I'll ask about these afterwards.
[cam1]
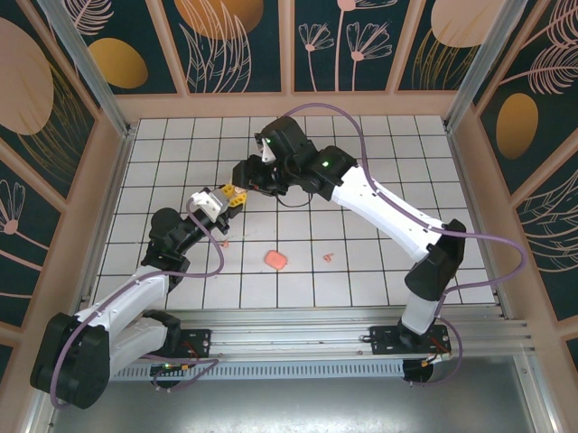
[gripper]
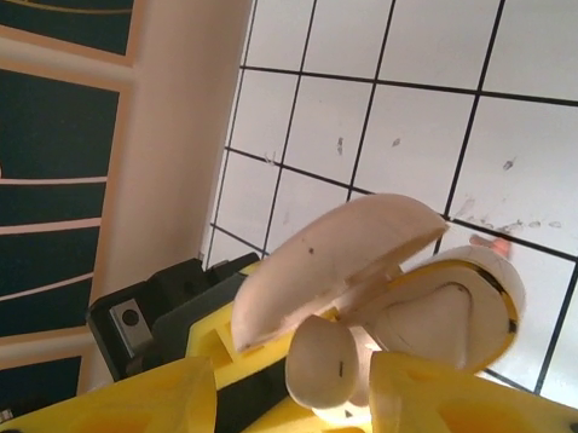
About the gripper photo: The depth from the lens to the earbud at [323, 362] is 3.7 inches.
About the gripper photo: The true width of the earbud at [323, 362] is 0.6 inches.
